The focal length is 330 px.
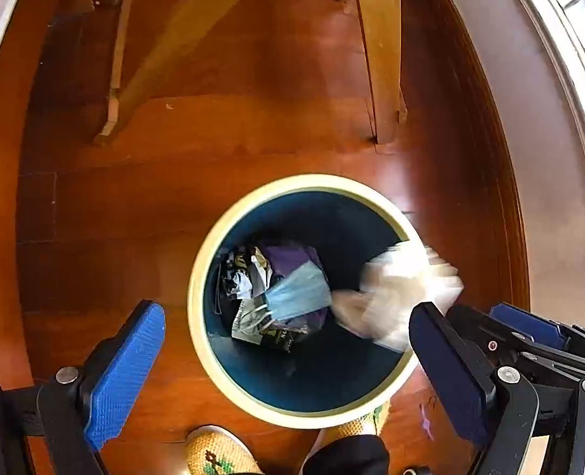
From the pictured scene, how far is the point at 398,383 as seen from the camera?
303mm

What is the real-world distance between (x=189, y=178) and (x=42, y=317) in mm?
349

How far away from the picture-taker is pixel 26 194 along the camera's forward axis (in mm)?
423

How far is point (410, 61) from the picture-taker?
65.5cm

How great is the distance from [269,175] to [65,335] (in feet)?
1.452

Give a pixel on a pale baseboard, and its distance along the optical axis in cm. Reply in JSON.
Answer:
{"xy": [558, 119], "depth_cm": 46.4}

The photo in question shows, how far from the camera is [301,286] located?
0.475 meters

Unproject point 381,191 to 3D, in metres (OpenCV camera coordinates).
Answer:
(0.166, -0.085, 0.599)

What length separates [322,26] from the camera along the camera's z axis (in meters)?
0.602

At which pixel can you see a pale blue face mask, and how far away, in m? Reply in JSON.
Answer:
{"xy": [294, 297], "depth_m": 0.472}

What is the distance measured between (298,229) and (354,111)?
287 mm

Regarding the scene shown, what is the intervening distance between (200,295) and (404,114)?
560mm

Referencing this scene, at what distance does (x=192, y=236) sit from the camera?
1.660 ft

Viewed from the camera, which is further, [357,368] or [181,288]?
[181,288]

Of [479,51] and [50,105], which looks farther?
[479,51]

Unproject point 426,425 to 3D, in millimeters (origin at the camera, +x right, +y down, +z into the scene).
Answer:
(292, 413, 594)

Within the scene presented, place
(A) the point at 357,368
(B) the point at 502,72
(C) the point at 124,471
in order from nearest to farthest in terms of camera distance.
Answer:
1. (A) the point at 357,368
2. (C) the point at 124,471
3. (B) the point at 502,72

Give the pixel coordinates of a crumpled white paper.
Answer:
(397, 297)

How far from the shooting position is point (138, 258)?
1.576ft

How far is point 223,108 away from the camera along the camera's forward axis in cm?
52.9
